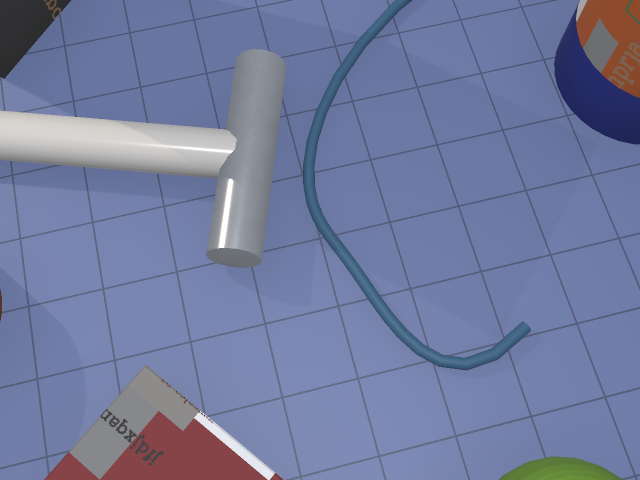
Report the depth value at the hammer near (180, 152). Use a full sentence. Looking through the camera, the hammer near (180, 152) is about 38.7 cm away.
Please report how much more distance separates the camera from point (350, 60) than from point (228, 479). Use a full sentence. Along the optical axis, point (350, 60) is offset behind point (228, 479) by 10.2 cm.
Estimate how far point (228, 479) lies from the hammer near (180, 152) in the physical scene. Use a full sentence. Measured in 3D, the distance from the hammer near (180, 152) to point (228, 479) is 15.7 cm.
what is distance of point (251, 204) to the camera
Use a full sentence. The z-distance from the camera to point (251, 204) is 37.6 cm.
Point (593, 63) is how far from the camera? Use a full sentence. The estimated depth of point (593, 63) from the camera is 38.6 cm.
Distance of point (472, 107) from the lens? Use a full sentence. Measured from the camera, point (472, 107) is 42.4 cm away.
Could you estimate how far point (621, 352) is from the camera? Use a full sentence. The camera is separated from point (621, 352) by 37.5 cm.
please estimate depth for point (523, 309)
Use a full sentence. Along the camera's viewing axis, point (523, 309) is 38.3 cm out.
